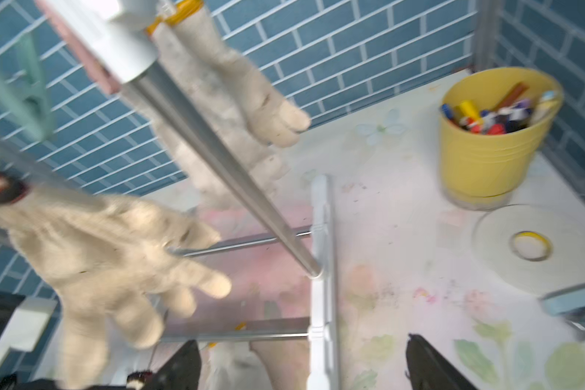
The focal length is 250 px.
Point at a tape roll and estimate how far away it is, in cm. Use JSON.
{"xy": [530, 246], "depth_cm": 33.4}
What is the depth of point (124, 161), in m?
0.771
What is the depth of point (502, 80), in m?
0.327
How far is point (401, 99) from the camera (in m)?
0.588
